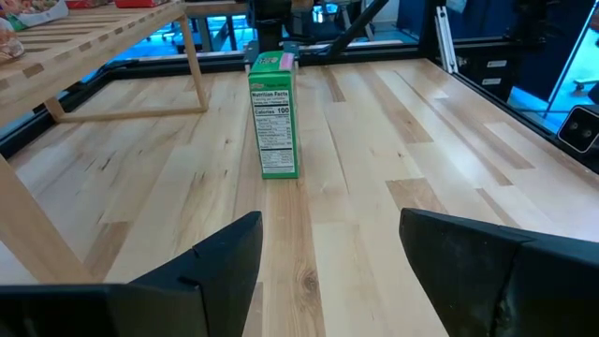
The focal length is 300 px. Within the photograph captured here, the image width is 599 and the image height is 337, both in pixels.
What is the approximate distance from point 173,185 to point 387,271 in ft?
0.822

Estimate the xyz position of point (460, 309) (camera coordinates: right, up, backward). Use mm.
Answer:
(38, -33, -72)

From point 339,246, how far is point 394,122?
254 millimetres

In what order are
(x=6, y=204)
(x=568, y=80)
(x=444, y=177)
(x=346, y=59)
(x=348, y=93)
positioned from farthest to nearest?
(x=568, y=80)
(x=346, y=59)
(x=348, y=93)
(x=444, y=177)
(x=6, y=204)

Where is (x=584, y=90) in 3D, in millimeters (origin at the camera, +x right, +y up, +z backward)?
(2318, 670, -2463)

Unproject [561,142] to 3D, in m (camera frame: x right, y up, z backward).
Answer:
(0.323, 0.036, -0.374)

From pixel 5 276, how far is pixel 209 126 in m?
0.294

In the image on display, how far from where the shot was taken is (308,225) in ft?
0.958

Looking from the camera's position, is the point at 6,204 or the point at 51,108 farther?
the point at 51,108

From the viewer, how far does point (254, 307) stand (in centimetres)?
22.6

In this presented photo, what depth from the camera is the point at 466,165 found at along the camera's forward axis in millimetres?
358

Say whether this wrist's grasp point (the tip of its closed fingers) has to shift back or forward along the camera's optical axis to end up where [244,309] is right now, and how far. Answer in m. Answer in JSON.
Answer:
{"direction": "back", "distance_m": 0.026}

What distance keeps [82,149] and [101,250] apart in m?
0.222

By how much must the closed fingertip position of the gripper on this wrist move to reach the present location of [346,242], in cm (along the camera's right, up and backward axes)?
(3.0, -4.5, -16.2)

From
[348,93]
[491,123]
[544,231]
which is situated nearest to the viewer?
[544,231]

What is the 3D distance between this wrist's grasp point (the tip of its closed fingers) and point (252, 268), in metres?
0.033

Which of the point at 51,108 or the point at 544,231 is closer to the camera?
the point at 544,231

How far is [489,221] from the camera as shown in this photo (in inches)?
11.13

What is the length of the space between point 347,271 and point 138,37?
283mm

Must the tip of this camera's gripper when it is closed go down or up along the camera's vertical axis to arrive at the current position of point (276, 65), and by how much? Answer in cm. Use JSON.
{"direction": "up", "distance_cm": 12.1}

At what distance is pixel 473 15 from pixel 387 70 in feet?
10.867

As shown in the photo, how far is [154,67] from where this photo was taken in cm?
68.3

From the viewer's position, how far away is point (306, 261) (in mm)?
258

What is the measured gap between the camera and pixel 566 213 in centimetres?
28.6

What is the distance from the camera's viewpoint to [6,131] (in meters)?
0.441

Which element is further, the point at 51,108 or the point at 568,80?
the point at 568,80

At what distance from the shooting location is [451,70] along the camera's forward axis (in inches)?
24.64
